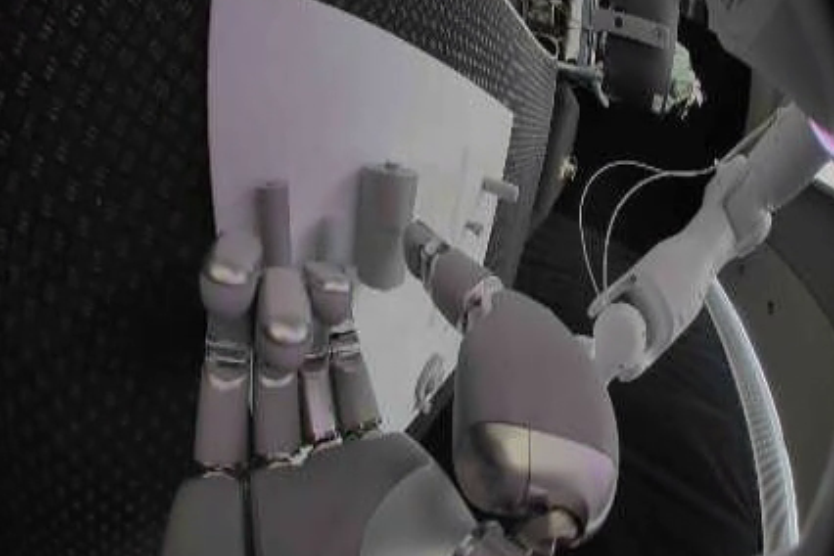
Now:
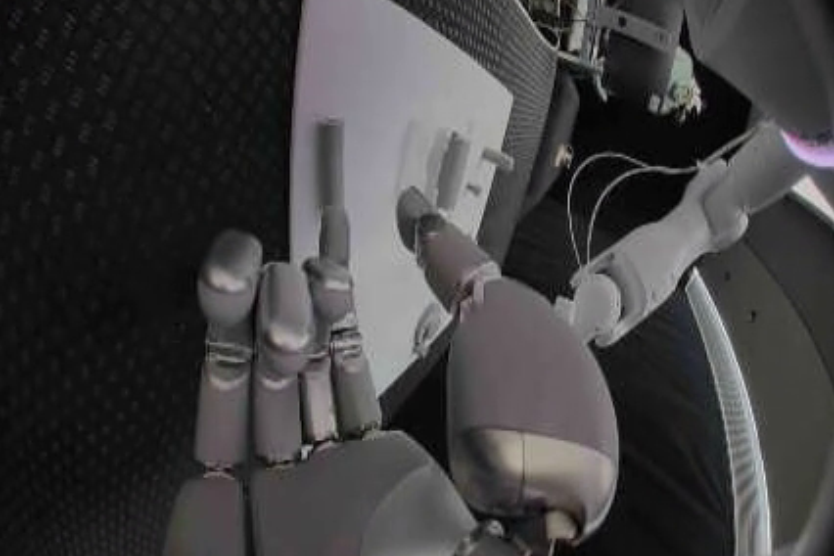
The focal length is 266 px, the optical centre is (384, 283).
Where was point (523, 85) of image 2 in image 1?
[523, 100]
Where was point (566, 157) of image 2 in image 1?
[570, 169]
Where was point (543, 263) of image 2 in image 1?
[553, 279]
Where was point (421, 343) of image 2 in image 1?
[423, 399]
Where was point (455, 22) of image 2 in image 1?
[446, 38]
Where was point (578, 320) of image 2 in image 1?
[599, 355]
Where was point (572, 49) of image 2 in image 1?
[569, 58]
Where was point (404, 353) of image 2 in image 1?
[405, 410]
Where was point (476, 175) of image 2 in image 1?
[476, 210]
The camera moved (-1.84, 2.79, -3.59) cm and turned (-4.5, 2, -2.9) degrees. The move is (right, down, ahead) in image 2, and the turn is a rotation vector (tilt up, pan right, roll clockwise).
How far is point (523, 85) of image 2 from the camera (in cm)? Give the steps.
Match in image 1: (523, 100)
Lens distortion: too large to triangulate
Estimated depth ≈ 38.8 cm
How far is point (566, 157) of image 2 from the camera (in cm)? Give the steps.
Match in image 1: (570, 169)
Lens distortion: too large to triangulate
Estimated depth ≈ 149.2 cm
